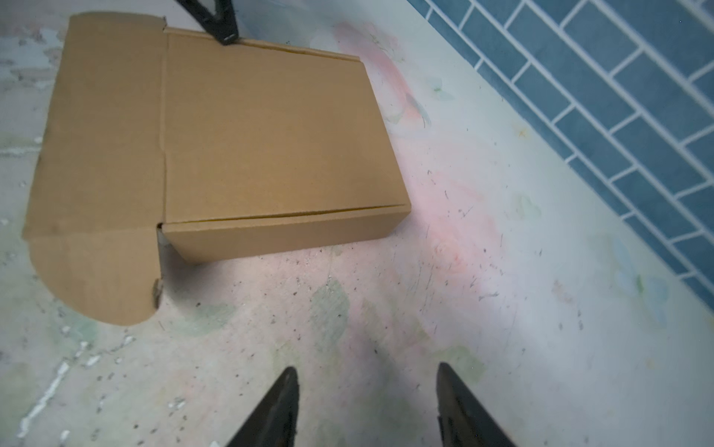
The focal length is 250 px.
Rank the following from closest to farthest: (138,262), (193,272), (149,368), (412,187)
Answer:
(138,262) < (149,368) < (193,272) < (412,187)

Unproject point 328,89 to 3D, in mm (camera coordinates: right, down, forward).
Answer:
(-28, -112, 208)

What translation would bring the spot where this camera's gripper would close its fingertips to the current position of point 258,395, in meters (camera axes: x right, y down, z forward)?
(-0.065, 0.045, 0.065)

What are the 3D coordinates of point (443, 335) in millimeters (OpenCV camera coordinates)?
(69, 82, 218)

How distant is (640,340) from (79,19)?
1.924 ft

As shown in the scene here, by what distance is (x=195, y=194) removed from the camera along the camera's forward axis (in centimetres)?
14.2

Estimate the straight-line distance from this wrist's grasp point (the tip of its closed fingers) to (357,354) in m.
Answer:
0.101

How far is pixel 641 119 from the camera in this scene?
35.2cm

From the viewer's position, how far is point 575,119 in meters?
0.401

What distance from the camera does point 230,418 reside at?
151mm

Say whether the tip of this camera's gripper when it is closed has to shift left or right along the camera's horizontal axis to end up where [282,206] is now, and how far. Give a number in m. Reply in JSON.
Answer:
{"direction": "left", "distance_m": 0.050}

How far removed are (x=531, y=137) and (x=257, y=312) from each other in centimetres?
45.0

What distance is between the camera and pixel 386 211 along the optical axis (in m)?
0.183

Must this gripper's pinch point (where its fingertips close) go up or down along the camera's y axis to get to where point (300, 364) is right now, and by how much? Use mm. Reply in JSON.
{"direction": "down", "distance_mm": 34}

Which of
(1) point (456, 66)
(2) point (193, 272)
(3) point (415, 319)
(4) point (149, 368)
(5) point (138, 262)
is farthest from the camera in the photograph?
(1) point (456, 66)

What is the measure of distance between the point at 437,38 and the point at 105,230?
494 millimetres

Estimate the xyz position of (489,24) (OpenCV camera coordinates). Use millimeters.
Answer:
(206, -319, 410)

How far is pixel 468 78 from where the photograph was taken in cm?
40.3

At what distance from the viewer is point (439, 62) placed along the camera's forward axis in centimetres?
39.2

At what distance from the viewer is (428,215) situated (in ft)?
0.871

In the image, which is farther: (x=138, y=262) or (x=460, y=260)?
(x=460, y=260)

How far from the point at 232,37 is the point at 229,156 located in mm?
93

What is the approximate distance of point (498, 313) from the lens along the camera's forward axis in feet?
0.811

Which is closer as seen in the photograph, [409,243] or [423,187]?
[409,243]

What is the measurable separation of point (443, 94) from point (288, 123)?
0.272 m

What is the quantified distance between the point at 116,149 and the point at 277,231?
9.3 centimetres

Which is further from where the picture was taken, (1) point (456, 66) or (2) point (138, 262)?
(1) point (456, 66)
